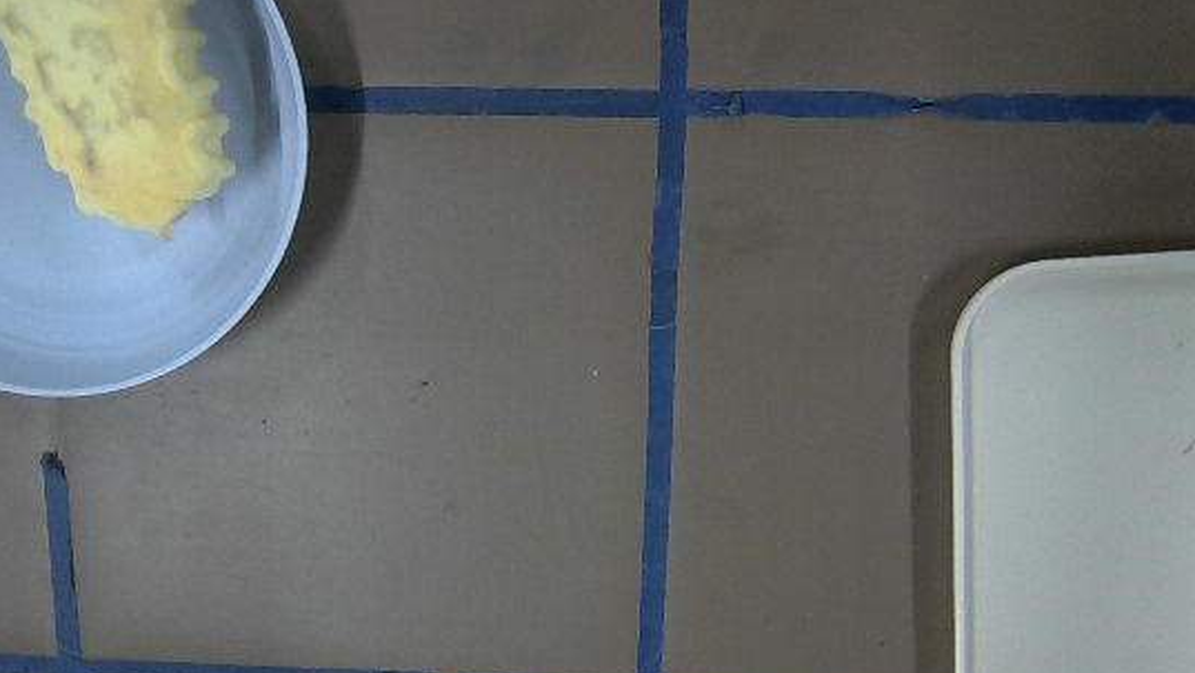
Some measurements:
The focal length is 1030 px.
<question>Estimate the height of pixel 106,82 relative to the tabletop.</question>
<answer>About 0.055 meters.</answer>
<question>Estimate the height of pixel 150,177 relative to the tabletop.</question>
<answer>About 0.045 meters.</answer>
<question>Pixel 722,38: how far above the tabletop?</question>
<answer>About 0.000 meters.</answer>
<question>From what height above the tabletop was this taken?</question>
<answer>About 0.396 meters.</answer>
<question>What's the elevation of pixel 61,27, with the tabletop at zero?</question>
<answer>About 0.059 meters.</answer>
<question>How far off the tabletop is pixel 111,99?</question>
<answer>About 0.053 meters.</answer>
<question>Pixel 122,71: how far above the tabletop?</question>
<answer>About 0.055 meters.</answer>
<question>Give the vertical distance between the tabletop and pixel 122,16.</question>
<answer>About 0.058 meters.</answer>
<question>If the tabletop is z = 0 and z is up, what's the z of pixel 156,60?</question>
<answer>About 0.053 meters.</answer>
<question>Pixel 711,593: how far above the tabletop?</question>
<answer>About 0.000 meters.</answer>
